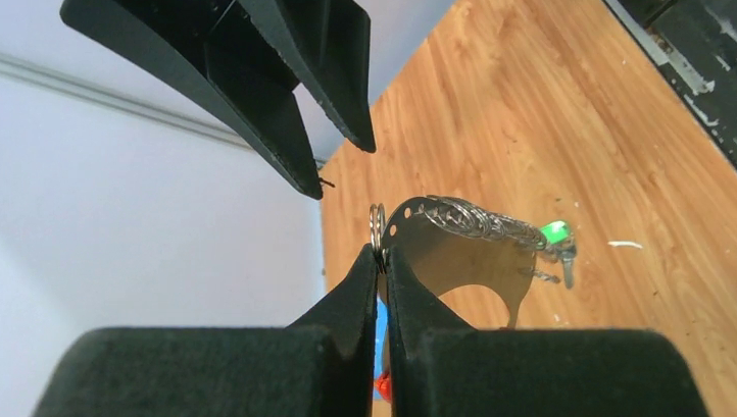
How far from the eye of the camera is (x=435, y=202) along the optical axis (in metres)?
0.172

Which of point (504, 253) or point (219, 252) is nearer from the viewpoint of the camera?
point (504, 253)

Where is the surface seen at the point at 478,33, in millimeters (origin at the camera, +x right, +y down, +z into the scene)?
(178, -285, 701)

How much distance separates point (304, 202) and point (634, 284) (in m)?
0.794

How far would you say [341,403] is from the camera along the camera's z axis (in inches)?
2.00

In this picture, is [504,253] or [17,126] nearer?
[504,253]

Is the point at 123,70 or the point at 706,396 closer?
the point at 706,396

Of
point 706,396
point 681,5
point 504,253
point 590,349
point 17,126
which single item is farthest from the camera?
point 17,126

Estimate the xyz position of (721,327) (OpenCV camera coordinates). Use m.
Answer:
(0.284, 0.096, 0.341)

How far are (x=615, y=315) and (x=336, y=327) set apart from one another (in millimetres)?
421

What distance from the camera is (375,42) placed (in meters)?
0.897

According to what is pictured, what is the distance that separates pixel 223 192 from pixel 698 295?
86.1 centimetres

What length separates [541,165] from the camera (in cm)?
53.3

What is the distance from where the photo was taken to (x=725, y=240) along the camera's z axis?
1.153ft

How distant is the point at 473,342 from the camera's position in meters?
0.034

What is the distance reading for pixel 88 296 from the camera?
719 mm

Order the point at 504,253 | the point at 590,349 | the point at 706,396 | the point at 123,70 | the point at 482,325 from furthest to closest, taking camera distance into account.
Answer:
the point at 123,70, the point at 482,325, the point at 706,396, the point at 504,253, the point at 590,349

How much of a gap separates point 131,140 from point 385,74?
54.7 cm

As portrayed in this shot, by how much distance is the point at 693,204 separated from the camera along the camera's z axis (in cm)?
37.7

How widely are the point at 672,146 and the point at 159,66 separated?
436mm

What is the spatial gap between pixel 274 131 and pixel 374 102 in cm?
79.5

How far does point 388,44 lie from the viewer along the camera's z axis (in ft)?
2.963

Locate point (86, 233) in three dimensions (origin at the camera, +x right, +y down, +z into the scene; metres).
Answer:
(-0.482, 0.043, 0.769)
